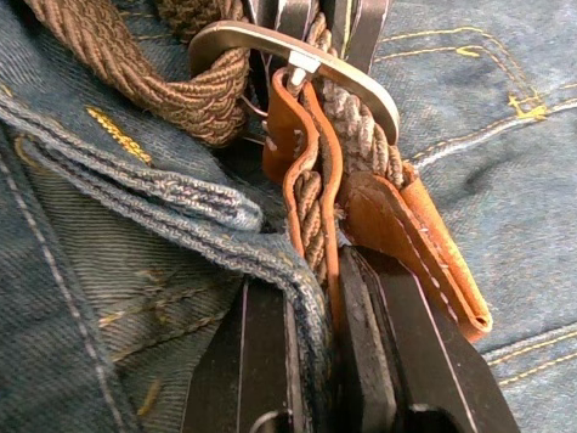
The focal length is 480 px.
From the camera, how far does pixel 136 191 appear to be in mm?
82

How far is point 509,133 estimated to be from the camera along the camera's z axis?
15.9cm

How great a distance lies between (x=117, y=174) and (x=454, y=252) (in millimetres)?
59

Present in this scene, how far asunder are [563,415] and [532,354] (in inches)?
0.72

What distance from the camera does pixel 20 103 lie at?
0.287 ft

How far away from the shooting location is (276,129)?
95mm

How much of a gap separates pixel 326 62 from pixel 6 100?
59 mm

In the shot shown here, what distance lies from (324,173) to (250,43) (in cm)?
2.9

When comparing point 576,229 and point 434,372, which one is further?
point 576,229

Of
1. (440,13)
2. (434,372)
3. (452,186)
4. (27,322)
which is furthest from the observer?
(440,13)

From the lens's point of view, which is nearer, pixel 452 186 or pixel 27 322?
pixel 27 322

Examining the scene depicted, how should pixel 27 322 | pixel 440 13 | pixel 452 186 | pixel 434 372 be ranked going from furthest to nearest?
1. pixel 440 13
2. pixel 452 186
3. pixel 27 322
4. pixel 434 372

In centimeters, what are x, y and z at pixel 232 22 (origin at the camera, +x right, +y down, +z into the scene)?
(-1.0, -3.6, 8.9)

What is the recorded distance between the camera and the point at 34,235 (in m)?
0.090

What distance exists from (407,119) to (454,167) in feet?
0.067

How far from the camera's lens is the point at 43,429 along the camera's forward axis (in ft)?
0.259

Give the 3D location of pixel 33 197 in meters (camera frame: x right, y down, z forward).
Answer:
(-0.049, -0.004, 0.092)

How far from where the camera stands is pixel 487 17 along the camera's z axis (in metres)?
0.178

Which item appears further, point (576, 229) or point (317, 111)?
point (576, 229)

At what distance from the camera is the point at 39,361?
3.25 inches

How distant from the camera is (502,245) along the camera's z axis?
142 mm

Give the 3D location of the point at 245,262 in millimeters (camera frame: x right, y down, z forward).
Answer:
(-7, 7, 74)
